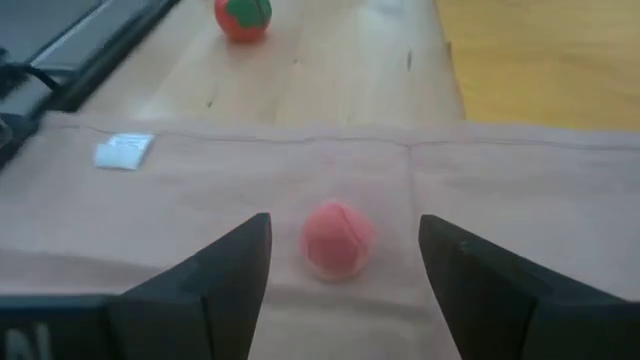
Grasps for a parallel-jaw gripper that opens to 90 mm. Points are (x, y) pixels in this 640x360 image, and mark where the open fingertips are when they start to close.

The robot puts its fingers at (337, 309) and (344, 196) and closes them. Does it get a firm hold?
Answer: Yes

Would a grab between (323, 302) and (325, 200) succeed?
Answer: Yes

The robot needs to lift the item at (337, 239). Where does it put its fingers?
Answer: [[279, 245], [394, 246]]

